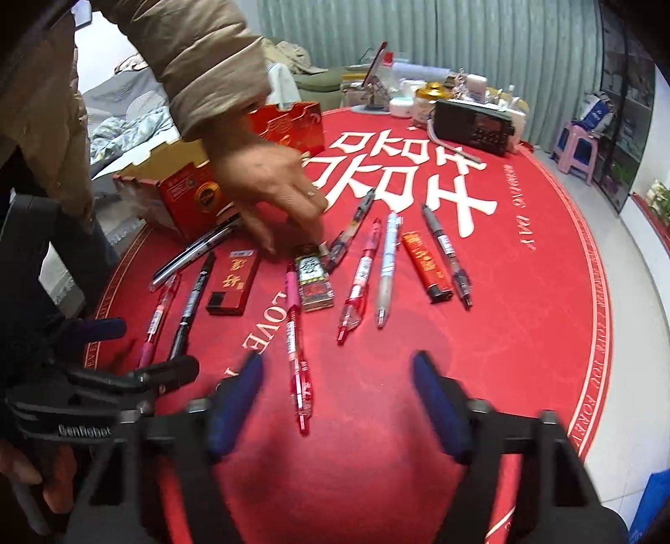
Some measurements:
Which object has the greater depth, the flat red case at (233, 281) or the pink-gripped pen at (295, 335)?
the flat red case

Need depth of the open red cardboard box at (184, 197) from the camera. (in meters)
0.221 meters

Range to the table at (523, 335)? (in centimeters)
16.5 centimeters

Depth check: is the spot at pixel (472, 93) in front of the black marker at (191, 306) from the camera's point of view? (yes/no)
no

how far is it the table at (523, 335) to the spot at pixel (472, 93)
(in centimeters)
47.3 centimeters

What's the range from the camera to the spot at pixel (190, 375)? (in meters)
0.127 meters

